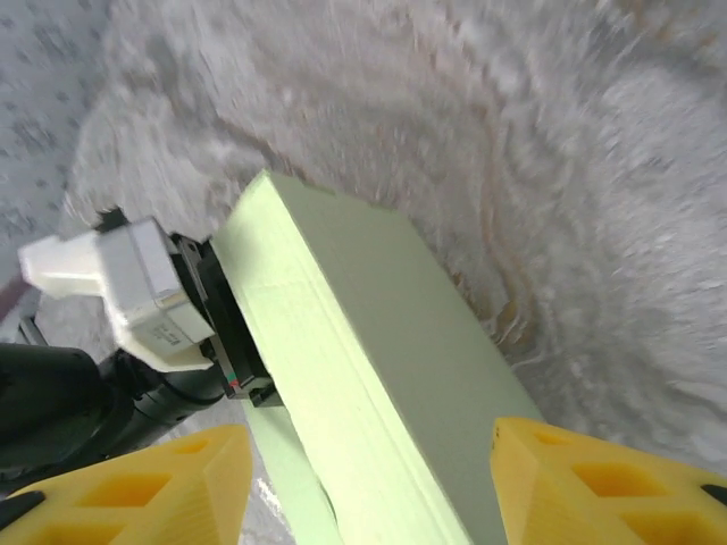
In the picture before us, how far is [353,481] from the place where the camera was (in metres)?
0.127

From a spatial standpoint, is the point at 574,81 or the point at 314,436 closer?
the point at 314,436

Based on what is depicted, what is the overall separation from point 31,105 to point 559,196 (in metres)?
0.615

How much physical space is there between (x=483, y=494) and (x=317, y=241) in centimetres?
9.3

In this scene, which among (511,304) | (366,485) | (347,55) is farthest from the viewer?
(347,55)

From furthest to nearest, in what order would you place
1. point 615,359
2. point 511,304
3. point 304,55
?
point 304,55 → point 511,304 → point 615,359

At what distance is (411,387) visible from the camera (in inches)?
5.27

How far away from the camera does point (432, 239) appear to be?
0.236m

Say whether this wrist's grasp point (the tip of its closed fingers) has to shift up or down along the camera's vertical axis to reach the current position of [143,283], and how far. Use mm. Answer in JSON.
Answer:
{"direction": "up", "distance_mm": 32}

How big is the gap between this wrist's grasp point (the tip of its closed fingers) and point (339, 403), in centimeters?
3.9

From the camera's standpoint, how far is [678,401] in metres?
0.166

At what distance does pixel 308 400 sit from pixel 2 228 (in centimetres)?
61.6

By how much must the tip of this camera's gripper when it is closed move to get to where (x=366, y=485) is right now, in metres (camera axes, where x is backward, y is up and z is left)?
(-0.031, -0.025, 0.001)

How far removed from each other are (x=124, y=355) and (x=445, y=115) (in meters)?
0.215

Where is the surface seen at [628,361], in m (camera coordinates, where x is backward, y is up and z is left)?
(-0.177, -0.036, -0.106)

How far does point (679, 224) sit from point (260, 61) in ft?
0.974

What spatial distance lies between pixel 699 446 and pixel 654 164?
109mm

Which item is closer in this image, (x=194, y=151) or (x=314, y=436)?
(x=314, y=436)

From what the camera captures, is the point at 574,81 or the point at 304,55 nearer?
the point at 574,81

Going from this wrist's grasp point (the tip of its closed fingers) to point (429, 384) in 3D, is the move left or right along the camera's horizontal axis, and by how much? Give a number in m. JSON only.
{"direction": "right", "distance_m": 0.020}

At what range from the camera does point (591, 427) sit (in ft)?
0.601

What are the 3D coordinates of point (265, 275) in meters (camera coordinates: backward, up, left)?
(-0.157, -0.001, 0.035)

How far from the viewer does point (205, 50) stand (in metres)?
0.385

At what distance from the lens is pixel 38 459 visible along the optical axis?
0.200 m

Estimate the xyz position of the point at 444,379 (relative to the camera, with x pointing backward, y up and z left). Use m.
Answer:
(-0.151, -0.036, -0.027)

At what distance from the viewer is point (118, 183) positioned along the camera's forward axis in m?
0.465

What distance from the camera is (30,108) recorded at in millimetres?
530
